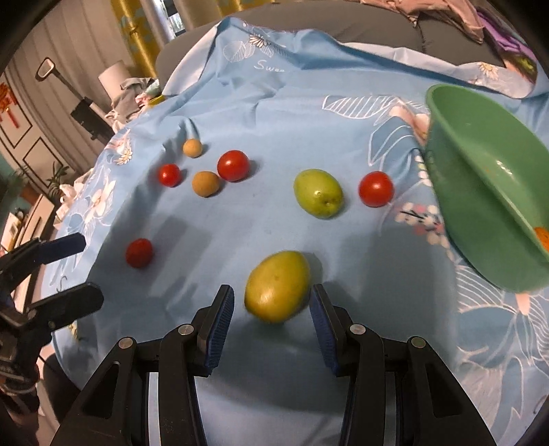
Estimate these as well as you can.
Looking at the green-yellow fruit @ 277,287, how wide is it? Tell me briefly.
Answer: Close to 0.03 metres.
For the blue cloth and the green-yellow fruit @ 277,287, whose distance to the camera is larger? Tell me briefly.
Answer: the blue cloth
